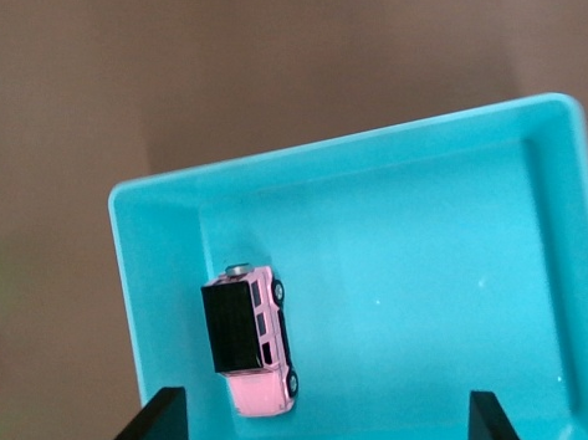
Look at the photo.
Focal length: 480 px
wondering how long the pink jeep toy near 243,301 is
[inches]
roughly 5.0 inches
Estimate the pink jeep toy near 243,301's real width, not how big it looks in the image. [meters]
roughly 0.061 meters
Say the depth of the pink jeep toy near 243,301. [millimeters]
roughly 375 millimeters
